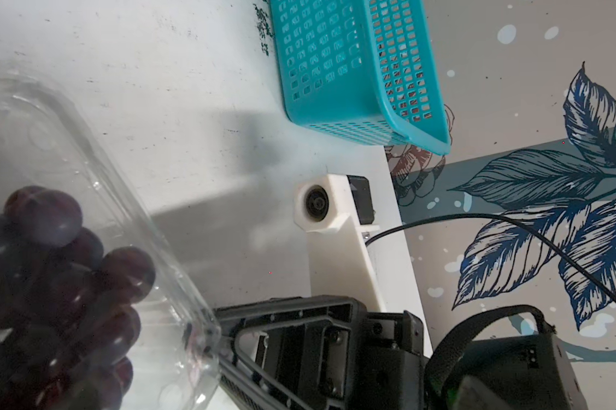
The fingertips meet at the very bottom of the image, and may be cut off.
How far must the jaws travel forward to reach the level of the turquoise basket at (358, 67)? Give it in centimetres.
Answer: Roughly 23.7 centimeters
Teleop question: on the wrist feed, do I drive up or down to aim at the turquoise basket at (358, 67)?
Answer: Up
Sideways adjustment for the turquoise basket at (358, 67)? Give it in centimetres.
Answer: 6.7 centimeters right
